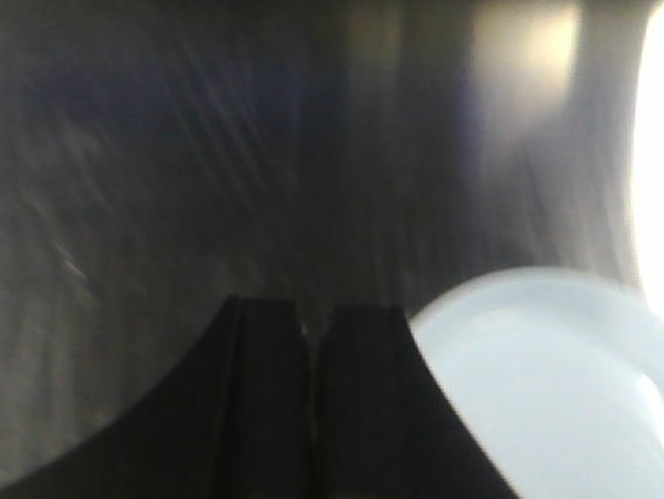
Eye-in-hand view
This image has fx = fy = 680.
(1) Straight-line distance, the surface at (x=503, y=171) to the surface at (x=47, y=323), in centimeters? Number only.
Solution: 20.9
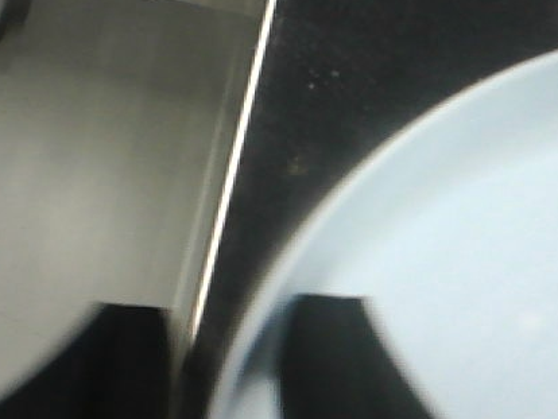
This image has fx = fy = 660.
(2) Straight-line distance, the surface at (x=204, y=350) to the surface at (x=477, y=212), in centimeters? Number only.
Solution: 6.5
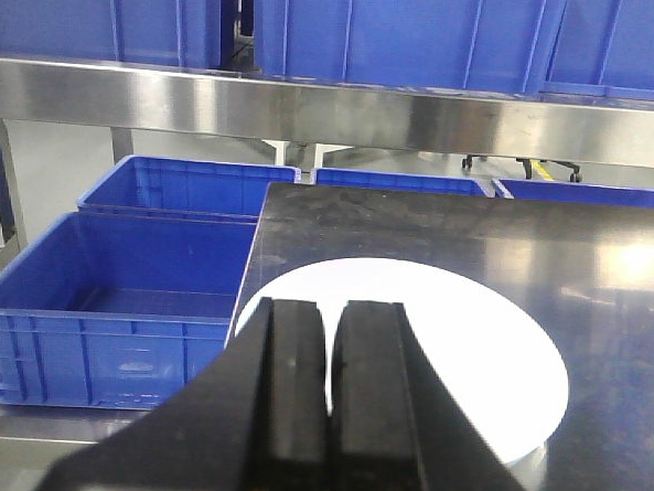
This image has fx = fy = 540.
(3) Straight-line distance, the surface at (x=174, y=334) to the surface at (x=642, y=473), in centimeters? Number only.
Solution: 61.3
